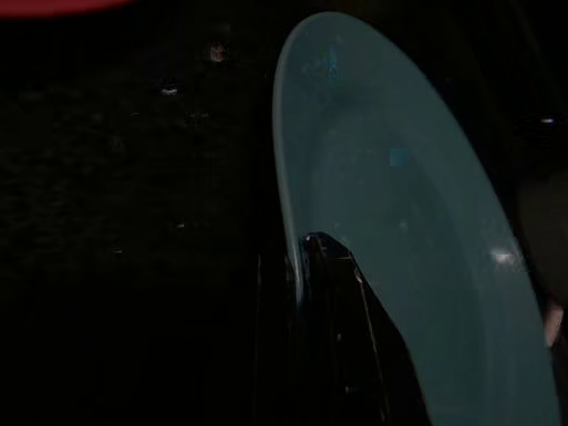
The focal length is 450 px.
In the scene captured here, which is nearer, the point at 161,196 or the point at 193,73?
the point at 161,196

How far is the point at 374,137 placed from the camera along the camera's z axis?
19.2 cm

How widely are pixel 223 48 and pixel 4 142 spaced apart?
0.292 feet

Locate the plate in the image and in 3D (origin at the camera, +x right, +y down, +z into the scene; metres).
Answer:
(410, 245), at (0.053, 0.013, 0.191)

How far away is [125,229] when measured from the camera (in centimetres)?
11.7

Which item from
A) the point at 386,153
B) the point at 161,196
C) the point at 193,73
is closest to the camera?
the point at 161,196

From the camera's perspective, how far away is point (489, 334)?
21.1 centimetres

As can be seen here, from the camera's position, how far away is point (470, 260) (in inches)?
8.89

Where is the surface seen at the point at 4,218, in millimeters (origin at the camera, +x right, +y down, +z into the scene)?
(-61, 1, 96)

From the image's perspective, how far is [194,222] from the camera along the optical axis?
5.26 inches

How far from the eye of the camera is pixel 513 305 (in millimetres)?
222

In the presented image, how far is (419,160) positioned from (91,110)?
153mm

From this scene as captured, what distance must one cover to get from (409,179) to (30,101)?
0.156 meters

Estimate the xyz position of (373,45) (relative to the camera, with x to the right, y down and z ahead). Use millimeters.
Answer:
(36, -67, 180)

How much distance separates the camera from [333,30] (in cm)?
15.5

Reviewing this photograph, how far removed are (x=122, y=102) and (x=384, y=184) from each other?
110mm

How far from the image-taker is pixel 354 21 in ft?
0.545

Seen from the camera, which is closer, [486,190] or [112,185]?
[112,185]
